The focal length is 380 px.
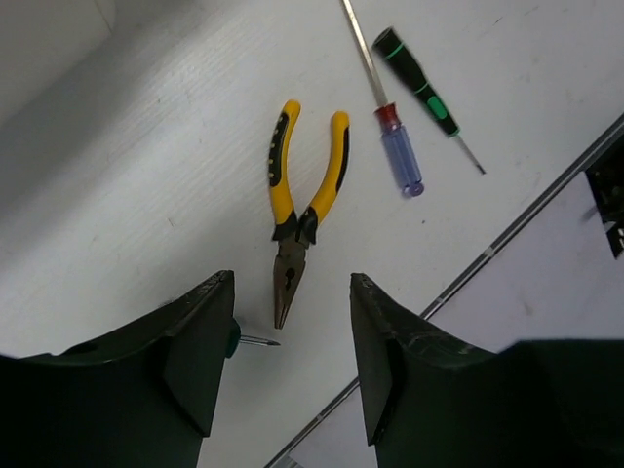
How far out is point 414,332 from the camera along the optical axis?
3.41 inches

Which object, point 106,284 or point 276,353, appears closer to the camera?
point 106,284

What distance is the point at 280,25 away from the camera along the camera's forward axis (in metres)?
0.256

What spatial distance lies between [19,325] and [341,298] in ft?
0.737

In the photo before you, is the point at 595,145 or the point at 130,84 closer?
the point at 130,84

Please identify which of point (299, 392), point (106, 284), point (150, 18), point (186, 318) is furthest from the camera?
point (299, 392)

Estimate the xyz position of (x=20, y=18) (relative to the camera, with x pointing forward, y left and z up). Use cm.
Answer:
(13.4, 10.0, 7.8)

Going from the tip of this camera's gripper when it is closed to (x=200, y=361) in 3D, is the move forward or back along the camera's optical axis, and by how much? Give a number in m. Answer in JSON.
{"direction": "back", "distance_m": 0.045}

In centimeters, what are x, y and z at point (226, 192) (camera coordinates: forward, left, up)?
(26.7, 5.4, 3.1)

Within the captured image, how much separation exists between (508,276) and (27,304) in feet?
1.283

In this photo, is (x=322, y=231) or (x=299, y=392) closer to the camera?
(x=322, y=231)

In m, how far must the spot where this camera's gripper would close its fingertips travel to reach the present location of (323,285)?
0.159

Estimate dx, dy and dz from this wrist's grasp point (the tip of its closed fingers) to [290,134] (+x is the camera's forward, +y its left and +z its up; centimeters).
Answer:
(11.2, 0.5, 8.8)

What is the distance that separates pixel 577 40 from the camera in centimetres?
33.9

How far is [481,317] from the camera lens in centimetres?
36.1

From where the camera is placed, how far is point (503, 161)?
33.9cm

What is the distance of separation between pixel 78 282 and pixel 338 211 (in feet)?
0.615

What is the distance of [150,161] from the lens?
24.7cm

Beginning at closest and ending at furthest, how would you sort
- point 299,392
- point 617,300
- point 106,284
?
point 106,284 → point 299,392 → point 617,300

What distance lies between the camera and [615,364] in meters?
0.032

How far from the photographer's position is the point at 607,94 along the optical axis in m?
0.363

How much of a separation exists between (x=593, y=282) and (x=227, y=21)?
43.6 cm

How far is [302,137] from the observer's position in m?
0.277

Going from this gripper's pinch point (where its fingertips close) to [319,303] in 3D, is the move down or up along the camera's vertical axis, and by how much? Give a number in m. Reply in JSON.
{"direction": "down", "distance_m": 0.036}

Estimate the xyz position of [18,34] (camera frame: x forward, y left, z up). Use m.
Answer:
(0.141, 0.107, 0.076)

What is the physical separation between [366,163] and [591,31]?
0.251 meters

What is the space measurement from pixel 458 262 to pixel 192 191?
238 mm
